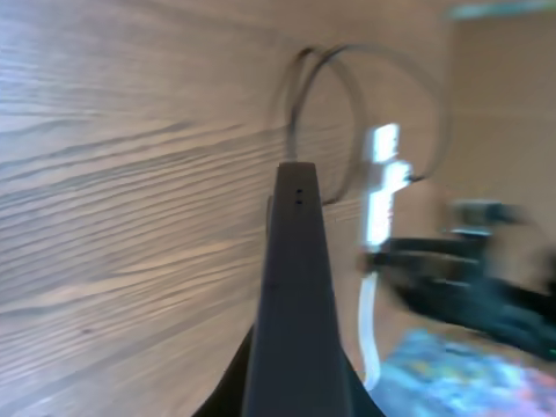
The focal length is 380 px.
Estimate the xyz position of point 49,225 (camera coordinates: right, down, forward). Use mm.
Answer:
(-158, 12, 269)

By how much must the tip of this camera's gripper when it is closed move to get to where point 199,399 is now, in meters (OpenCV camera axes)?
(-0.090, 0.175, 0.320)

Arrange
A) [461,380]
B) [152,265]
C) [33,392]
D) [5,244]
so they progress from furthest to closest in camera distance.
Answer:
[461,380]
[152,265]
[33,392]
[5,244]

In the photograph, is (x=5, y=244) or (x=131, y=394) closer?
(x=5, y=244)

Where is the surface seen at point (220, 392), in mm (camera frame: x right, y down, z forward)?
(-9, 30, 62)

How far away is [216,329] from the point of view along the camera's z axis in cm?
41.7

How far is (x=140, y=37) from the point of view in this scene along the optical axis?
0.966 ft

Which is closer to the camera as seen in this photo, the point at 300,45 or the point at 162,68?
the point at 162,68

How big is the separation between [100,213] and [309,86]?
11.54 inches

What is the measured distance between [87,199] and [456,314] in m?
0.306

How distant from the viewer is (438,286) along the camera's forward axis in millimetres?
308

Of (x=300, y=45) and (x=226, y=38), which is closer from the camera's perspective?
(x=226, y=38)

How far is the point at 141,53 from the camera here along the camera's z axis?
298 millimetres

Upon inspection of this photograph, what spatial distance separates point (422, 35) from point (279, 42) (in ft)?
1.435

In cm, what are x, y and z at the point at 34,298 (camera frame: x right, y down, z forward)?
(-16.9, 6.3, 26.9)

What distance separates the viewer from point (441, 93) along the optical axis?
2.834 ft

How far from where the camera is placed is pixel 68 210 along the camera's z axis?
0.277m

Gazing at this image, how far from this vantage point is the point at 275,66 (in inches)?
16.32

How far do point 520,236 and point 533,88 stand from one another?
33.1cm

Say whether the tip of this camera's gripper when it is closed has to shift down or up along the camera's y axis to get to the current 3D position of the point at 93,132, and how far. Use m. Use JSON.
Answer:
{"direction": "up", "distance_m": 0.089}

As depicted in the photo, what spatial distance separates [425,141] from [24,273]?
783 mm

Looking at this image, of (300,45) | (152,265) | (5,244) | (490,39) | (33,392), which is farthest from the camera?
(490,39)

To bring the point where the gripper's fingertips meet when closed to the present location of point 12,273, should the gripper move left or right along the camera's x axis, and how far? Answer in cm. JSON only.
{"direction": "left", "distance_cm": 18.0}

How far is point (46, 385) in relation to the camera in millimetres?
287

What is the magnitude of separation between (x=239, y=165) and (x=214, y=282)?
12.6cm

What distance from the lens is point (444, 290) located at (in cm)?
30.5

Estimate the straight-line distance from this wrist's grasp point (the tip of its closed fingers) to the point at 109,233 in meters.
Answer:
0.250
